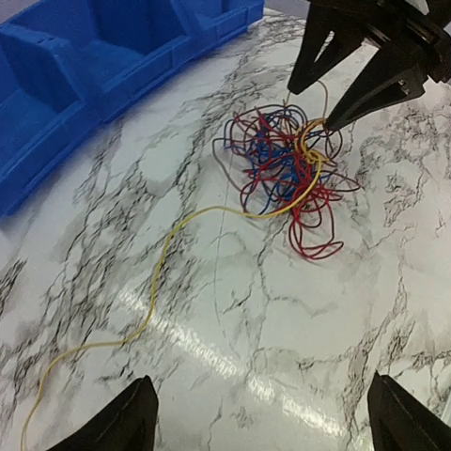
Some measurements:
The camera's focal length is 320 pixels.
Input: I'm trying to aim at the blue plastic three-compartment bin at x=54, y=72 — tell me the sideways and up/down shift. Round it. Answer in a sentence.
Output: Shift it 0.21 meters to the left and 0.13 meters up.
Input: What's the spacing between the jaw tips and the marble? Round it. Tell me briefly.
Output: About 0.14 meters from the marble.
